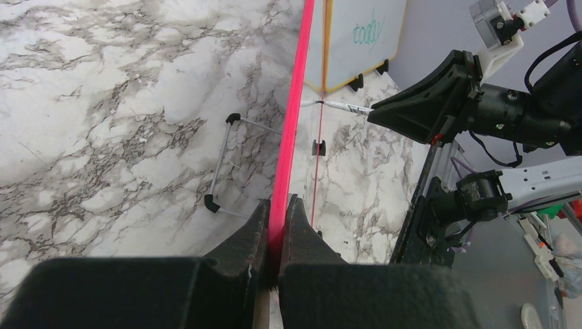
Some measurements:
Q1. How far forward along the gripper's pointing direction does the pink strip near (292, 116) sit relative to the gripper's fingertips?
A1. 21 mm

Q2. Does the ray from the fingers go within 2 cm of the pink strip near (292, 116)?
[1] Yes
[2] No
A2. [2]

